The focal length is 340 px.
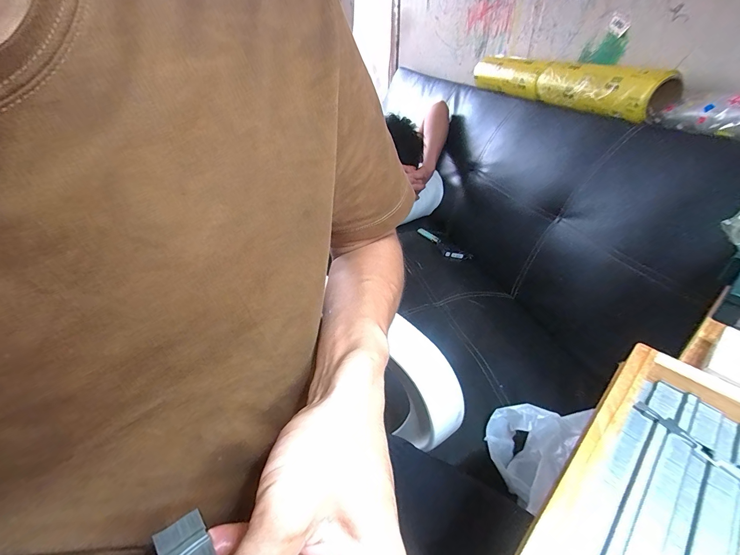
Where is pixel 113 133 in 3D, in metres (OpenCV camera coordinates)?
(-0.106, -0.059, 0.140)

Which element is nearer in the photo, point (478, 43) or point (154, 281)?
point (154, 281)

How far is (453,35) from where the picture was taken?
1.507 meters

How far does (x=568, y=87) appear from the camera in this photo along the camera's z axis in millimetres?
845

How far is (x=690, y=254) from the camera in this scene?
548mm

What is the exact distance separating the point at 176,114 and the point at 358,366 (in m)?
0.161

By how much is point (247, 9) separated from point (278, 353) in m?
0.212

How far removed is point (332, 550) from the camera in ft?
0.495

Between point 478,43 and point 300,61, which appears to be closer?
point 300,61

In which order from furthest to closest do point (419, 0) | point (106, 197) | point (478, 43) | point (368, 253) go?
point (419, 0)
point (478, 43)
point (368, 253)
point (106, 197)

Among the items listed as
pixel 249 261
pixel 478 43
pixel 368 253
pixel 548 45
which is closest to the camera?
pixel 249 261

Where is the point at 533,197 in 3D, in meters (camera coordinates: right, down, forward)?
(0.416, -0.203, 0.866)

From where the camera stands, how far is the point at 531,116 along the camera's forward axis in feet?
3.112

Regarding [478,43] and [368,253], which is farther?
[478,43]

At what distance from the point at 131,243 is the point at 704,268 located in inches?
28.69

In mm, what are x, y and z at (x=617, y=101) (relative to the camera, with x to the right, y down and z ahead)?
(522, -371, 718)

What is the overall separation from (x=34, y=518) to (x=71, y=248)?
6.87 inches

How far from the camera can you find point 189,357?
0.220 m

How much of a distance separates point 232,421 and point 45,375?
4.87 inches

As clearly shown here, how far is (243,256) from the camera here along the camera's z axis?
0.690ft

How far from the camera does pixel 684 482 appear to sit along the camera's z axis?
0.178 m

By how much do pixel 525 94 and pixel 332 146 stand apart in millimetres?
1026

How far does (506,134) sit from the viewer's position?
3.274 feet
